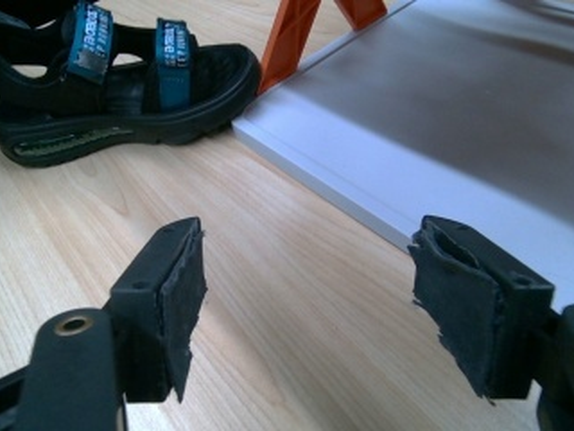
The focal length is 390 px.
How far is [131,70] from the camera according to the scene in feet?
0.84

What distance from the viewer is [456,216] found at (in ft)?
0.64

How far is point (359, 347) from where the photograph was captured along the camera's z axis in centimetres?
16.9

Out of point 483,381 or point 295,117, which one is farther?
point 295,117

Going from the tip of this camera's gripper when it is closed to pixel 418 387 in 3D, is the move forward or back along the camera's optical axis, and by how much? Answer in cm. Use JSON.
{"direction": "forward", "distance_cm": 4.5}

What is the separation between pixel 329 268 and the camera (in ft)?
0.64

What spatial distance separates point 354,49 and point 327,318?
0.21 m

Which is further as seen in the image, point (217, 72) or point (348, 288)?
point (217, 72)

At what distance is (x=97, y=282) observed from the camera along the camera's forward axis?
20.3 cm

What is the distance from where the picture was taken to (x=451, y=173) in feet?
0.70

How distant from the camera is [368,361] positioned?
6.51 inches

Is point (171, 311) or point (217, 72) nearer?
point (171, 311)

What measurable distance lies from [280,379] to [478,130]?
0.588ft

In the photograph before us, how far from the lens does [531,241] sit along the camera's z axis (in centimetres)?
18.1

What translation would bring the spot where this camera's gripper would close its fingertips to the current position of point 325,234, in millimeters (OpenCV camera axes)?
(14, 4, 96)

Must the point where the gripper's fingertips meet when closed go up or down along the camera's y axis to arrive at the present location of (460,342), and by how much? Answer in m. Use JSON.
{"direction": "down", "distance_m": 0.020}

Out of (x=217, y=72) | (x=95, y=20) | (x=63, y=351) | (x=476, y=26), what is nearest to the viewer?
(x=63, y=351)

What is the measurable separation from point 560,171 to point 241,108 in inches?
7.35

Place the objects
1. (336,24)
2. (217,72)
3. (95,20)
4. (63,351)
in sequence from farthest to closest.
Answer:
(336,24) > (217,72) > (95,20) > (63,351)

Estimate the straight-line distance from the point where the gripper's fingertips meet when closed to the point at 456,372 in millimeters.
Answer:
97

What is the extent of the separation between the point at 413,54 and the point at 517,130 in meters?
0.10

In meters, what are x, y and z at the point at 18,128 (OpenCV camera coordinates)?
(-0.172, -0.056, 0.244)

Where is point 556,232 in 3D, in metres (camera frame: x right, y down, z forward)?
(0.125, 0.008, 0.183)

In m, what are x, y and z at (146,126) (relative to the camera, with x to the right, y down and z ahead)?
(-0.091, -0.057, 0.249)

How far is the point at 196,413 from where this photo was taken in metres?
0.16

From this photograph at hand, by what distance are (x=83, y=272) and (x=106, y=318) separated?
167 mm

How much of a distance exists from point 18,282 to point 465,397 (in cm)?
22.6
